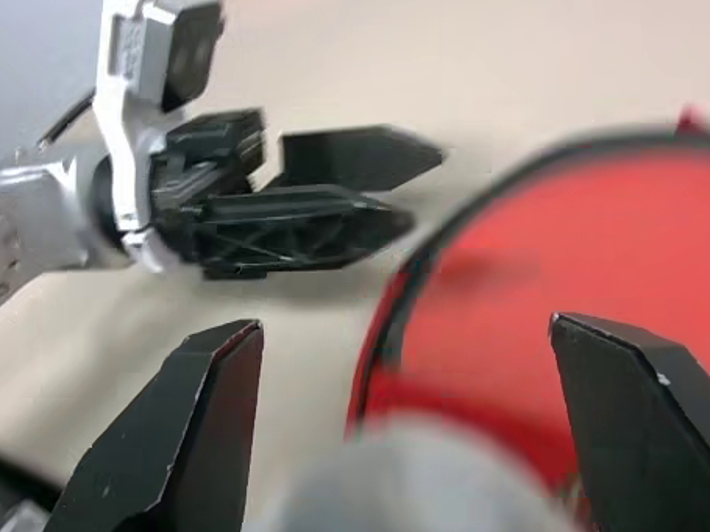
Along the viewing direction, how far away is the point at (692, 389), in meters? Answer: 0.07 meters
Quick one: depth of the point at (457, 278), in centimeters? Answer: 26 centimeters
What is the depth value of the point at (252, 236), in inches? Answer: 9 inches
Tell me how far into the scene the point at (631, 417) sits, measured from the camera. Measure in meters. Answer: 0.08 meters
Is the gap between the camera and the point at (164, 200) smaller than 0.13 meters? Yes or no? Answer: no
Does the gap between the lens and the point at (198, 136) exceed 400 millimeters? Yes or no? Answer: no
